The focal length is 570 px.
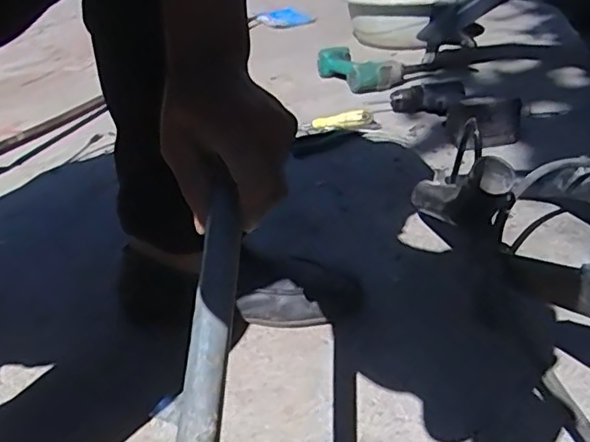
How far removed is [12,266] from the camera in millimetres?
745

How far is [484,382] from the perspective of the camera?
19.70 inches

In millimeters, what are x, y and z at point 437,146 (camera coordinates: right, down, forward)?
(241, -126, 969)

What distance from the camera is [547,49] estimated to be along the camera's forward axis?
151.9cm

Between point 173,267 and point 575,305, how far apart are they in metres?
0.363

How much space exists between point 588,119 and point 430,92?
0.287 m

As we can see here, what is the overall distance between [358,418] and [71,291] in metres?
0.377

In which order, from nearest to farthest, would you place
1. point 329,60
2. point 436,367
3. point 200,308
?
point 200,308, point 436,367, point 329,60

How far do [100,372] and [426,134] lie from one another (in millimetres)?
697

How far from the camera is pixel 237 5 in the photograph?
417 millimetres

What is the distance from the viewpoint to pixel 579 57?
1304 millimetres

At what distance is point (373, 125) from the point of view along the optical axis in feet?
3.360

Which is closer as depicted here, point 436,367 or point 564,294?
point 564,294

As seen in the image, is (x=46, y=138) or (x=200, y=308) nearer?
(x=200, y=308)

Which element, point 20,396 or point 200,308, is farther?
point 20,396

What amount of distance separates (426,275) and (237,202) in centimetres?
36.1

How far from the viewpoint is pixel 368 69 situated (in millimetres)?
1207

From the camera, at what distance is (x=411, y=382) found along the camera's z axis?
0.512 m

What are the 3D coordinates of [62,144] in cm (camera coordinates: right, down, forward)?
(-41.8, -13.7, 102.9)

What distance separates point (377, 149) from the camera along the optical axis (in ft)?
3.203

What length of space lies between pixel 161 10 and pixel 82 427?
0.356 metres

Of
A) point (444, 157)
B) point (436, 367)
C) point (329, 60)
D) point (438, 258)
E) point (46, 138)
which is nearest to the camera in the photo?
point (436, 367)

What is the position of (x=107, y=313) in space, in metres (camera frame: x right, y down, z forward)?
(-0.202, 0.100, 0.617)
